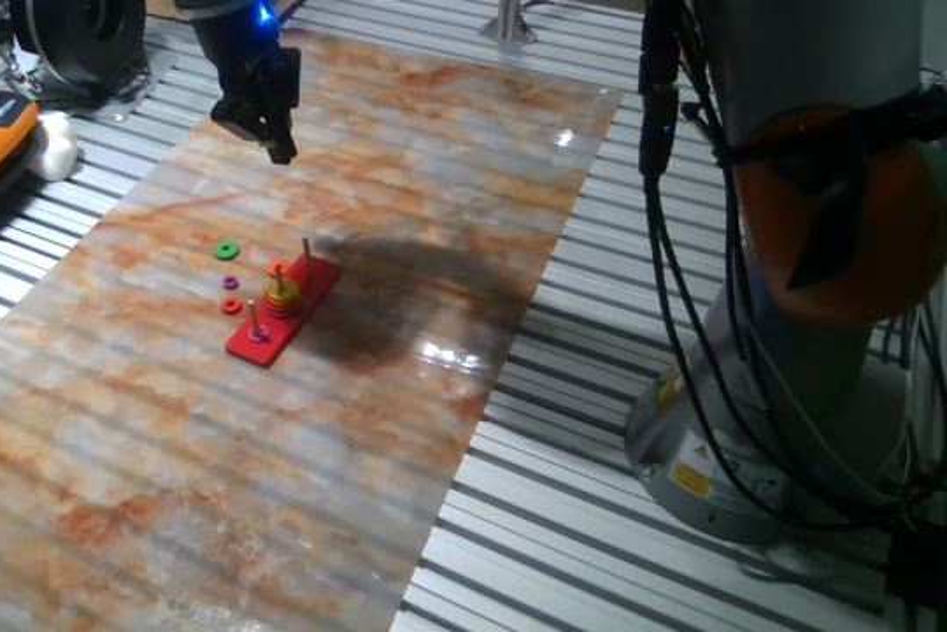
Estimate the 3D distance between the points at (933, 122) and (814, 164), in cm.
6.2
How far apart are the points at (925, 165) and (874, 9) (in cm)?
9.1
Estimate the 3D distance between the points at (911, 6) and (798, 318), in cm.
18.5
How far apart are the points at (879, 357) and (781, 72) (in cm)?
18.8
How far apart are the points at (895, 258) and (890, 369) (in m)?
0.092
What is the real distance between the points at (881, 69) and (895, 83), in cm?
1.1
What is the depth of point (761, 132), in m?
0.481
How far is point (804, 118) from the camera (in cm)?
46.1
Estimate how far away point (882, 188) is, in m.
0.453
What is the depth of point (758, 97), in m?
0.476
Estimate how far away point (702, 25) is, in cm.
50.0
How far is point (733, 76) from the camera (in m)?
0.485
